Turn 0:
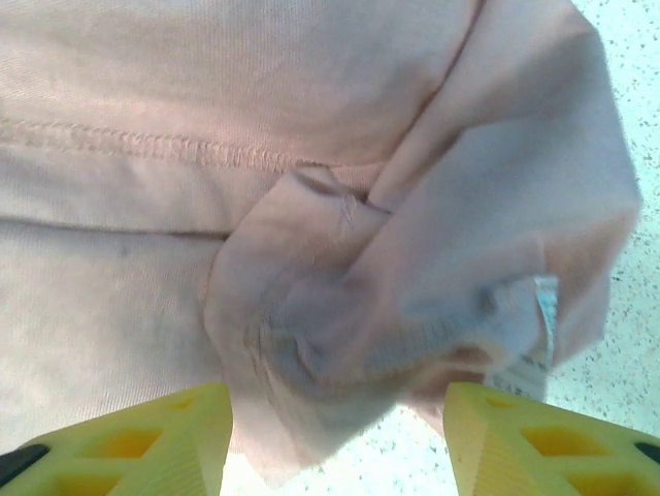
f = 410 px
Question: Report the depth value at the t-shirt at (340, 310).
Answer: The z-distance from the camera to the t-shirt at (340, 310) is 10.8 centimeters.

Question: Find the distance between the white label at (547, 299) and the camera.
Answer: The depth at the white label at (547, 299) is 10.7 centimeters.

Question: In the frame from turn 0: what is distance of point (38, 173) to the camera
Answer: Seen from the camera, point (38, 173) lies at a depth of 9.5 centimeters.

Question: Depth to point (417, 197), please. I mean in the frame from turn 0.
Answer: The camera sees point (417, 197) at a depth of 11.1 centimeters.

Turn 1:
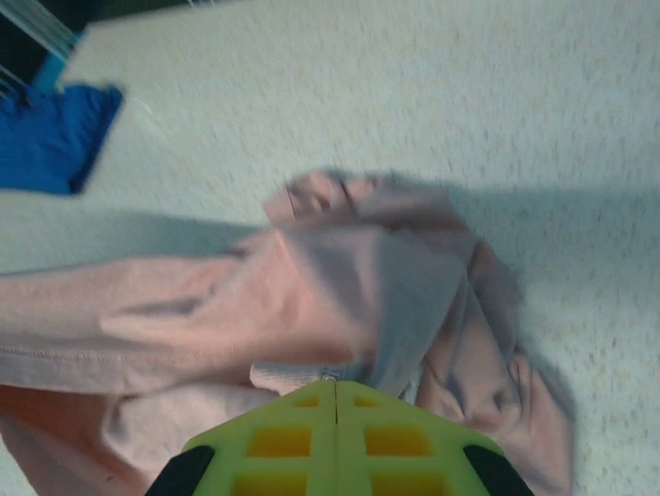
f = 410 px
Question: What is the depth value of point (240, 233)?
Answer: Along the camera's viewing axis, point (240, 233) is 37.5 centimeters out.

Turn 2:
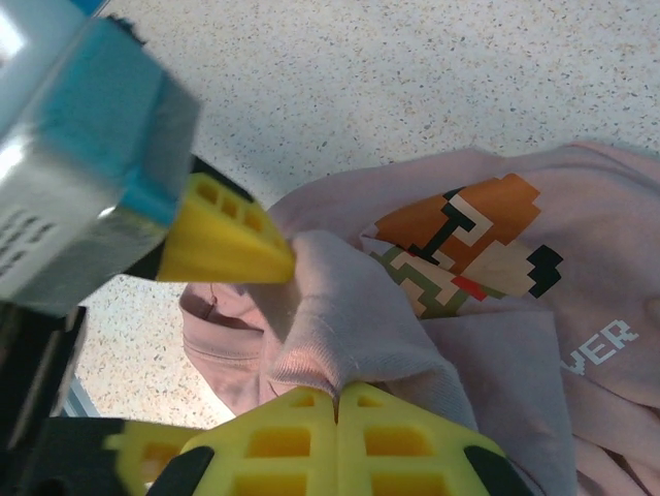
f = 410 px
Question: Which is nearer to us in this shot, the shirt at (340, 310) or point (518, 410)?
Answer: Of the shirt at (340, 310) and point (518, 410), the shallower in depth is the shirt at (340, 310).

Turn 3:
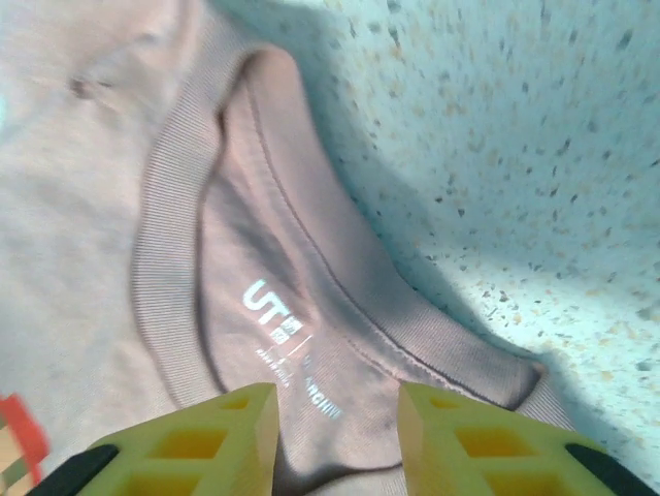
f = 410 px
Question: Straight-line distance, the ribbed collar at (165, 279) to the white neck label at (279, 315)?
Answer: Measured point to point, the ribbed collar at (165, 279) and the white neck label at (279, 315) are 4.5 centimeters apart.

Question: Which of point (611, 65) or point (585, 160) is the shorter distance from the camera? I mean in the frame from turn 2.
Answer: Between point (611, 65) and point (585, 160), the one closer to the camera is point (585, 160).

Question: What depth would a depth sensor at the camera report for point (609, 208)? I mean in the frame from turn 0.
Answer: The range from the camera to point (609, 208) is 10.9 centimeters.

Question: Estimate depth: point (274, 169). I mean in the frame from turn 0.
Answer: From where the picture was taken, point (274, 169) is about 12.0 centimeters away.

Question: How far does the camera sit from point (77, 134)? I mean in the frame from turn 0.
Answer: From where the picture was taken, point (77, 134) is about 9.7 centimeters away.

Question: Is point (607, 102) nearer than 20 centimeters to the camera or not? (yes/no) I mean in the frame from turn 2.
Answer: no

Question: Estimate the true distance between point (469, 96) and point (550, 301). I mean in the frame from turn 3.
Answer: As the crow flies, point (469, 96) to point (550, 301) is 7.2 centimeters.

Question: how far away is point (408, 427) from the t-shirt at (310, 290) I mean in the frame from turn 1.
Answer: The straight-line distance between the t-shirt at (310, 290) and point (408, 427) is 15.5 centimeters.

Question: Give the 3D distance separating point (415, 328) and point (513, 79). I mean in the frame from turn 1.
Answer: A straight line from point (415, 328) to point (513, 79) would be 24.3 centimeters long.

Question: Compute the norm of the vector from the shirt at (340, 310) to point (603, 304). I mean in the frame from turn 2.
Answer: The Euclidean distance from the shirt at (340, 310) to point (603, 304) measures 17.5 centimeters.

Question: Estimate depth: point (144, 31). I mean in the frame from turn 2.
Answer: The distance from the camera to point (144, 31) is 46.5 centimeters.

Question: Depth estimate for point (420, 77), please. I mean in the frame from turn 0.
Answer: Measured from the camera, point (420, 77) is 11.5 centimeters away.

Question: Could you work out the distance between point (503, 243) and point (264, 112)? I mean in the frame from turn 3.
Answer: The 3D distance between point (503, 243) and point (264, 112) comes to 9.5 centimeters.

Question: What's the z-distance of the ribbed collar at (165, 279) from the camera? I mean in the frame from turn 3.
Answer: Seen from the camera, the ribbed collar at (165, 279) lies at a depth of 15.0 centimeters.

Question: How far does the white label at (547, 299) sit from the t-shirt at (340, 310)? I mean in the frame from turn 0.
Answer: The distance of the t-shirt at (340, 310) from the white label at (547, 299) is about 5.5 centimeters.

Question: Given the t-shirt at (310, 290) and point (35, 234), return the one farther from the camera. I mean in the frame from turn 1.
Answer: Depth comparison of the t-shirt at (310, 290) and point (35, 234): the farther is point (35, 234).

